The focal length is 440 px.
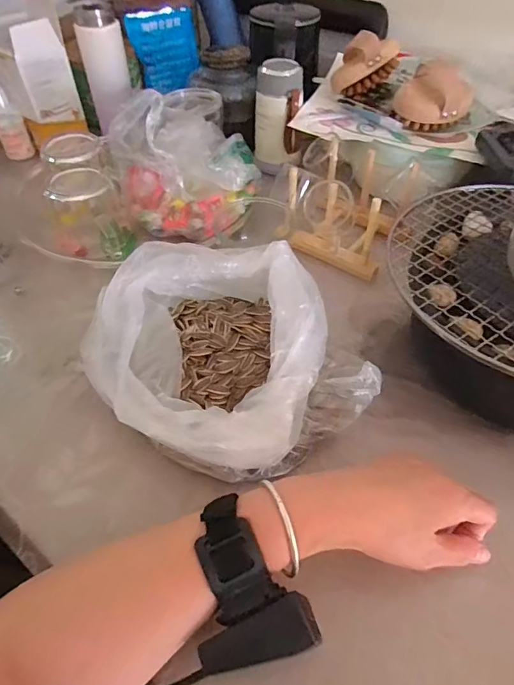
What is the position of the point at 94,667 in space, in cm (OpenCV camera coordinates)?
(-9.7, 19.3, 26.5)

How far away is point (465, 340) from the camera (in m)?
0.35

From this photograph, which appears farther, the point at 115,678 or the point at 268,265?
the point at 268,265

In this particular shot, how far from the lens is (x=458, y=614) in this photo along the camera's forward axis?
31.7cm

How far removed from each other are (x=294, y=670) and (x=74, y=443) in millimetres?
250

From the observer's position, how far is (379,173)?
1.851ft

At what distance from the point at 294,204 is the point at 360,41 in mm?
280

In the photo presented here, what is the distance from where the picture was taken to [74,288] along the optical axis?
53.1 cm

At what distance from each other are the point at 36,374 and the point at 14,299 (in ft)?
0.46

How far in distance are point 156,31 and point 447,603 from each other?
0.98 meters

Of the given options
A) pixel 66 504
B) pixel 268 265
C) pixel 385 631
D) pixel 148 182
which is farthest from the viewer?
pixel 148 182

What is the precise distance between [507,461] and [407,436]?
84 millimetres

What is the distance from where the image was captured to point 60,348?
1.566ft

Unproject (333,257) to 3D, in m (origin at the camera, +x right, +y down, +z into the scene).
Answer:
(0.093, -0.103, 0.540)

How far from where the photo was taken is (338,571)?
0.33m

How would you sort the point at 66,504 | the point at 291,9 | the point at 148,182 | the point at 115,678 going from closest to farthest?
the point at 115,678, the point at 66,504, the point at 148,182, the point at 291,9

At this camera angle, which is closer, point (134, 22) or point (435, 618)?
point (435, 618)

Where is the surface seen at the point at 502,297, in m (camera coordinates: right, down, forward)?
(0.209, -0.038, 0.378)

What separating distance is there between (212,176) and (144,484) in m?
0.33

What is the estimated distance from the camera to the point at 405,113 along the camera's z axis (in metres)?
0.59

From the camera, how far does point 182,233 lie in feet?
1.92

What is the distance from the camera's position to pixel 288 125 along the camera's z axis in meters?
0.62

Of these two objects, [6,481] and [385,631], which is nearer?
[385,631]
